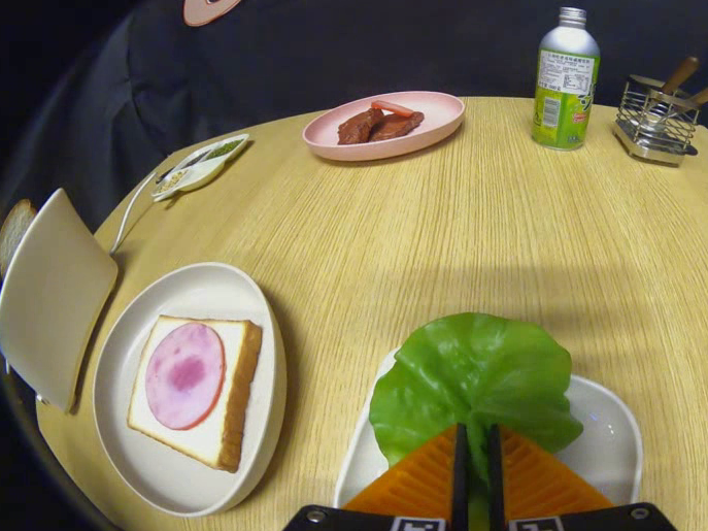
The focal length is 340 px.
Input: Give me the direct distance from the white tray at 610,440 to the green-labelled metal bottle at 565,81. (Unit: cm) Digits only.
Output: 34.5
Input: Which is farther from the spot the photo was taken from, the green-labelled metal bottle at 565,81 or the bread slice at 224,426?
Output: green-labelled metal bottle
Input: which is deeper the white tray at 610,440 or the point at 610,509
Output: white tray at 610,440
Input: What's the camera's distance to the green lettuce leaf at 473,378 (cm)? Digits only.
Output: 13.8
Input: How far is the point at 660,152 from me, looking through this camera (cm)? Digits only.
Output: 23.5
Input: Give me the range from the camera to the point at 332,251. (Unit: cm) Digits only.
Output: 28.0
